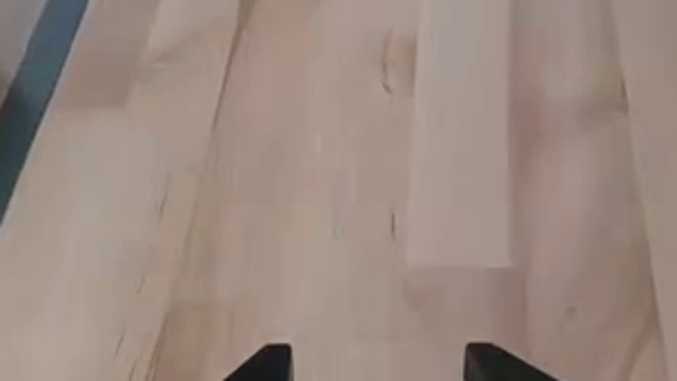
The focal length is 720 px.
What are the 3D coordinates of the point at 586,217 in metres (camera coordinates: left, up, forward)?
(-0.098, -0.011, 0.287)

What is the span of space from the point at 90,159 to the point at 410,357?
0.178 m

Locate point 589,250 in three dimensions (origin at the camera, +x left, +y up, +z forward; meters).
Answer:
(-0.096, -0.023, 0.278)

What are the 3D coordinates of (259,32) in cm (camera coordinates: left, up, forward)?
(4.0, 7.9, 37.3)

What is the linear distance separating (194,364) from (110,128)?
135 millimetres

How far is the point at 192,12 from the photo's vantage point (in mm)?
388

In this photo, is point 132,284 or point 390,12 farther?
point 390,12

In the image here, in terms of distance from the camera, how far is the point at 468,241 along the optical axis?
0.286 metres

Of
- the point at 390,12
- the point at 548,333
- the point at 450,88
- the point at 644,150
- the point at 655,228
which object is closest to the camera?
the point at 548,333

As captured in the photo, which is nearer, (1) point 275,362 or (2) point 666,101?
(1) point 275,362

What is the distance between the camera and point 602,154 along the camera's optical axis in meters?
0.304

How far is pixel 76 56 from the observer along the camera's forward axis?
0.379 meters

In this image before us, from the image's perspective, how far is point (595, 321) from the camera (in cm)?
26.0

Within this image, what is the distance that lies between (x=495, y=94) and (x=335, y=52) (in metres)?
0.081

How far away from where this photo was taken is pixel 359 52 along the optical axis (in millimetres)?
355

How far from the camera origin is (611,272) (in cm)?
27.1

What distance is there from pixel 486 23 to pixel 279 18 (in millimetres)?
103

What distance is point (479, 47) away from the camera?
0.348 meters

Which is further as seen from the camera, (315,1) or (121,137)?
(315,1)

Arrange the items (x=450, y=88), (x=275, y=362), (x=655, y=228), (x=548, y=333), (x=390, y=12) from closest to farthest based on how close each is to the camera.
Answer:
(x=275, y=362) < (x=548, y=333) < (x=655, y=228) < (x=450, y=88) < (x=390, y=12)

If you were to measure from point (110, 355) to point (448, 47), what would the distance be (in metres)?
0.207

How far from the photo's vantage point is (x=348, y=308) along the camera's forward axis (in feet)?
0.902

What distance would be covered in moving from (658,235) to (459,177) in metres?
0.080
